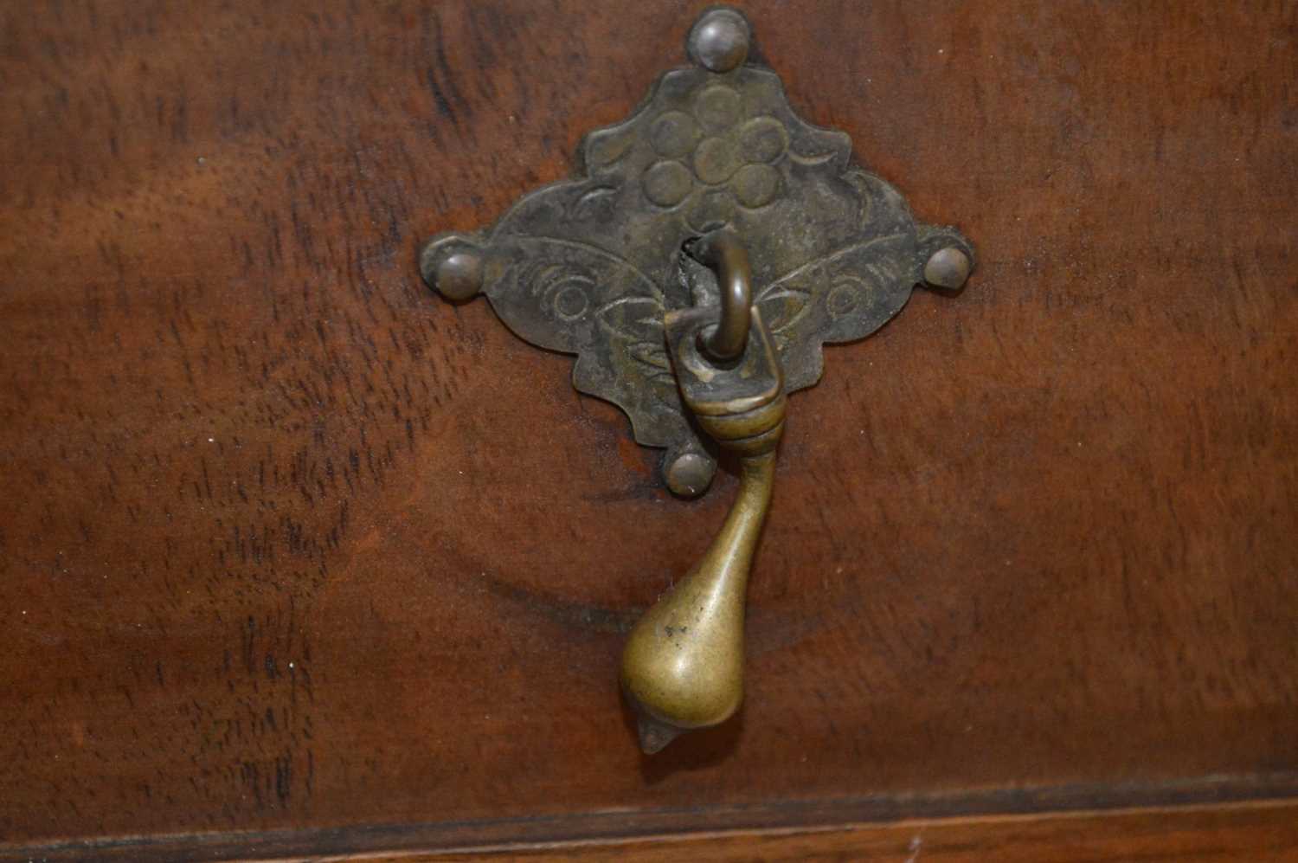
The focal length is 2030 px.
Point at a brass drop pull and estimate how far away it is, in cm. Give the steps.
Position in the image: (716, 585)
Edges: (665, 745), (742, 247)
Size in the image = √((742 - 665)² + (745 - 247)²) = 504 px
Real size ≈ 4.7 cm
Distance from the camera = focal length · real size / size in the image = 2030 · 4.7 / 504 = 18.9 cm
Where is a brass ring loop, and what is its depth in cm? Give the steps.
Position in the image: (731, 291)
Edges: (721, 230), (735, 358)
Size in the image = √((735 - 721)² + (358 - 230)²) = 129 px
Real size ≈ 1.1 cm
Distance from the camera = focal length · real size / size in the image = 2030 · 1.1 / 129 = 17.3 cm
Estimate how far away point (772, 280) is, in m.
0.19
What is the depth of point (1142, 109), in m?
0.19
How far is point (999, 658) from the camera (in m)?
0.21
